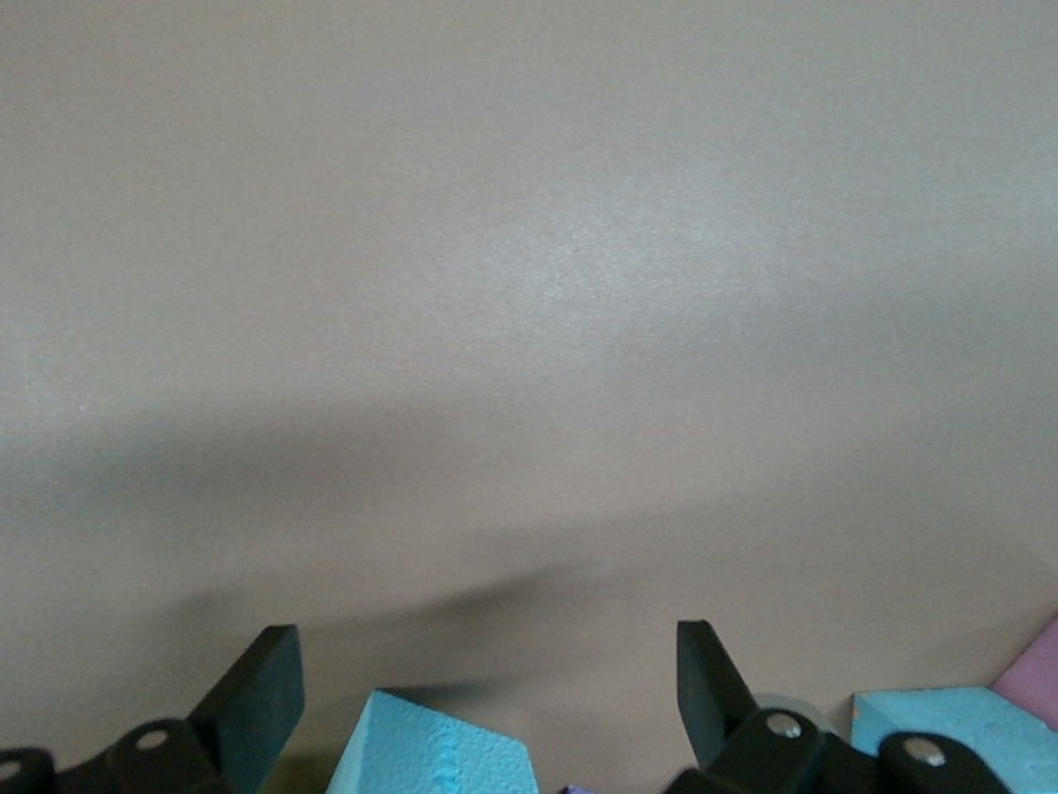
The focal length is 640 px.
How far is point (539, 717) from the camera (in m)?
0.230
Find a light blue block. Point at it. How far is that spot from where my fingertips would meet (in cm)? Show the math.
Where the fingertips would meet: at (490, 633), depth ≈ 16.4 cm
Light blue block: at (409, 748), depth ≈ 19.5 cm
Forward = object depth - fingertip depth = 19.5 - 16.4 = 3.1 cm
Right of the fingertips ≈ -2.7 cm
Down from the fingertips ≈ 4.7 cm
Total distance = sqrt(forward^2 + right^2 + down^2) = sqrt(3.1^2 + (-2.7)^2 + 4.7^2) = 6.2 cm
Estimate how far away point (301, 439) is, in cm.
21.1
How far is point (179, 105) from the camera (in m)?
0.200
